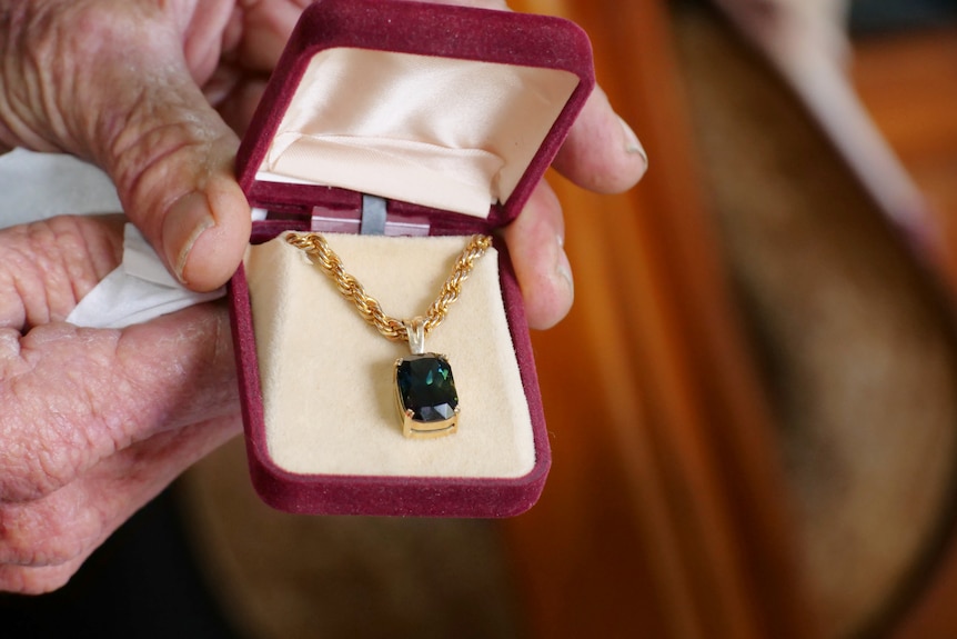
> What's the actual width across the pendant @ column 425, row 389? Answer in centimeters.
1.3cm
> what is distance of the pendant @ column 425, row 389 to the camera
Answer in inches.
12.9in
